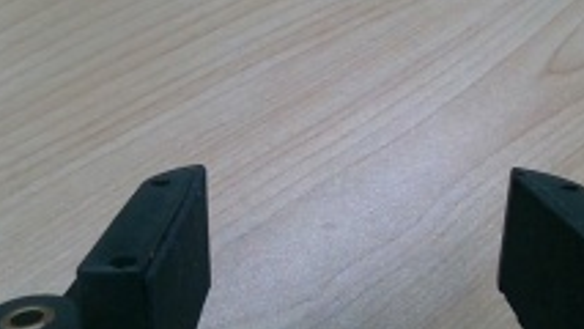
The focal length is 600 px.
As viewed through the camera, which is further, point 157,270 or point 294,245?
point 294,245

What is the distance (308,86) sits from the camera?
16.7 cm

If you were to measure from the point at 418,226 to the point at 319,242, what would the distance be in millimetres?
24

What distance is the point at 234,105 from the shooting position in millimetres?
163

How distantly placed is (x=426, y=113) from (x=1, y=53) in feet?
0.407

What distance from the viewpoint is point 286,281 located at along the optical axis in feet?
0.426

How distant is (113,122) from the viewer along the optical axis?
159 millimetres

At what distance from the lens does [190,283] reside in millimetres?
88

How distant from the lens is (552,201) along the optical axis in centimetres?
8.6

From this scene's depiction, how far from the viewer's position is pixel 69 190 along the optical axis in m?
0.145

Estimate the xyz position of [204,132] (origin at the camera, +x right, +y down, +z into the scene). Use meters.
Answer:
(-0.023, -0.008, 0.157)

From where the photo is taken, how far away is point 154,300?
0.070m

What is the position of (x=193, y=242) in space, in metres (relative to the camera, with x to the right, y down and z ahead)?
(-0.015, 0.012, 0.090)

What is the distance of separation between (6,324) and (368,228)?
8.9 cm

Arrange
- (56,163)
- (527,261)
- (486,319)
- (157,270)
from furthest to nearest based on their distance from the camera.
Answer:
(56,163) > (486,319) > (527,261) > (157,270)

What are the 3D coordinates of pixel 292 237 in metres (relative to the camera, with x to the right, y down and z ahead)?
(0.000, 0.017, 0.137)

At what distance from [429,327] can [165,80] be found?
3.83 inches

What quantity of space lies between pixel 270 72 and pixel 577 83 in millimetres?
87

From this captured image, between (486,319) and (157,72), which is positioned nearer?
(486,319)

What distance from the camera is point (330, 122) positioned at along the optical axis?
159 mm

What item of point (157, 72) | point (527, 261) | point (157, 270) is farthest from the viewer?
point (157, 72)

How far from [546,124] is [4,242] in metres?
0.139

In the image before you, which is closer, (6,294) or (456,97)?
(6,294)
